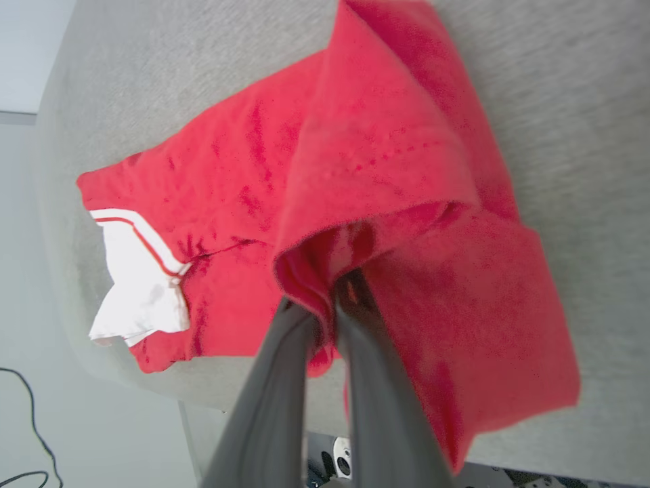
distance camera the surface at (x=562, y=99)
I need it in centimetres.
10.7
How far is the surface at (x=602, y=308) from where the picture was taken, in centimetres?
11.1
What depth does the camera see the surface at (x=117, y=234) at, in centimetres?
28.5
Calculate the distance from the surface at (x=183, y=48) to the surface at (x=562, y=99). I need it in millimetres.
218
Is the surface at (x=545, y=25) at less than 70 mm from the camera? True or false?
False.
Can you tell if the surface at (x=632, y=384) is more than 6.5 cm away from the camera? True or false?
True.
